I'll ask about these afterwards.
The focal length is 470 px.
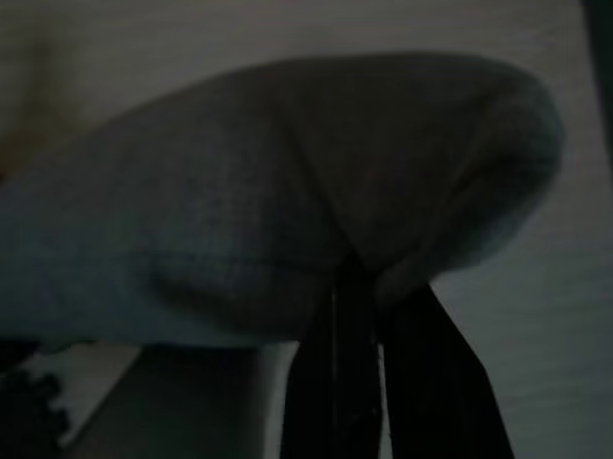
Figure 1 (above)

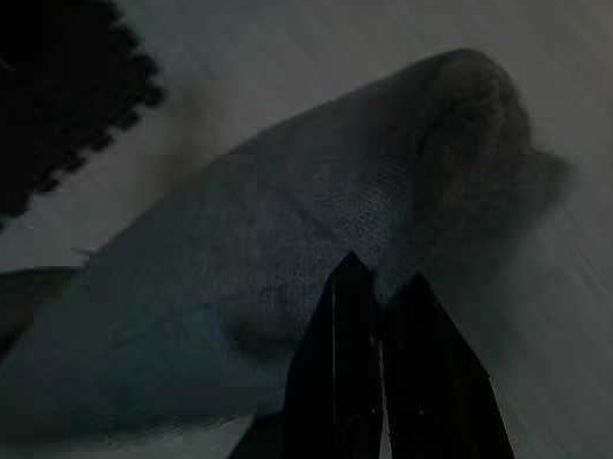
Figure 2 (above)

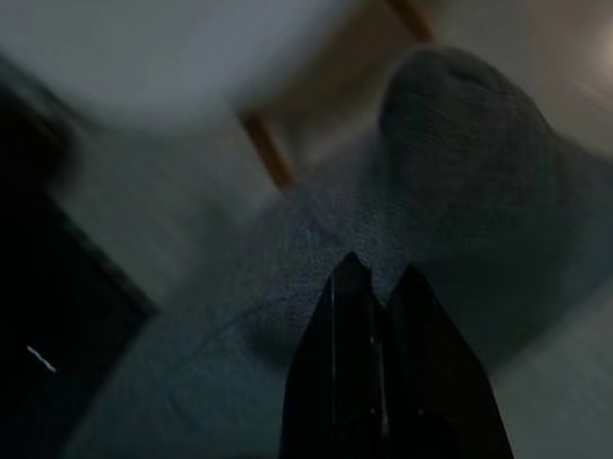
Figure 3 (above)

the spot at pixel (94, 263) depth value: 82 cm
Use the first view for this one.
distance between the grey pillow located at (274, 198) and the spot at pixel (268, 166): 1 cm
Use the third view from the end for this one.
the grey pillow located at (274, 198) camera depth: 11 cm
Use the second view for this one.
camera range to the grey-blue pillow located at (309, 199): 11 cm
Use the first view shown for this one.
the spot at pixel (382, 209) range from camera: 9 cm
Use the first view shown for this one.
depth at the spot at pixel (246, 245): 11 cm
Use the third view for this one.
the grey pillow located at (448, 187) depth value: 9 cm
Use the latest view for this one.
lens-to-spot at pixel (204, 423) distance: 14 cm
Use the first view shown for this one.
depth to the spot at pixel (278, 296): 11 cm
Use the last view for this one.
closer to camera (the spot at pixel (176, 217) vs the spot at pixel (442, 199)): The spot at pixel (442, 199)
